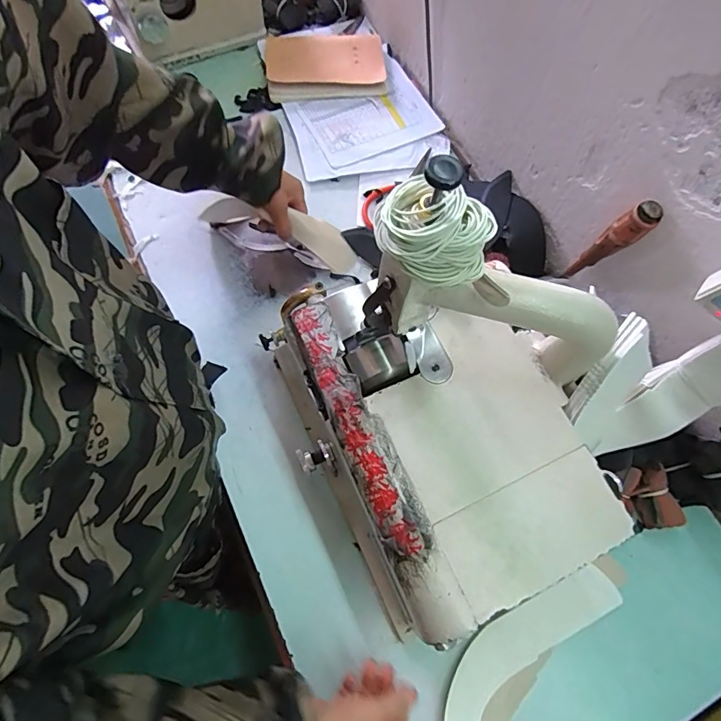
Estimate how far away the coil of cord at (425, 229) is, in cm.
29.6
